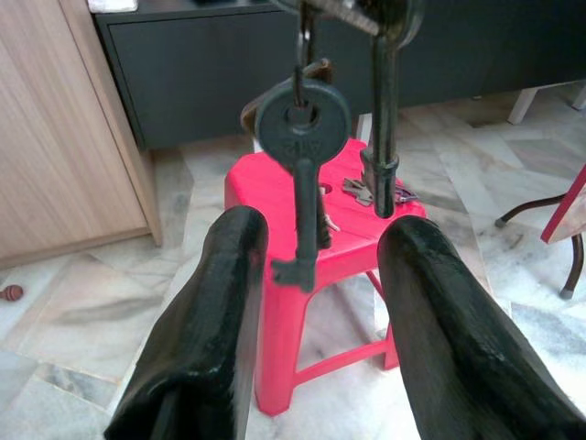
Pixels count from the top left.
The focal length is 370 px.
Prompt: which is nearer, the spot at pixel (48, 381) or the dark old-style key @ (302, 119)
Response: the dark old-style key @ (302, 119)

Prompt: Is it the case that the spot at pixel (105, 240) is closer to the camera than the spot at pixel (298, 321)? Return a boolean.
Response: false

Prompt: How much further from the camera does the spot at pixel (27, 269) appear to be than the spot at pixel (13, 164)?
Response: approx. 9.1 inches

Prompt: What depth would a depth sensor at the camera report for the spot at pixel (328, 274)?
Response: approx. 21.0 inches

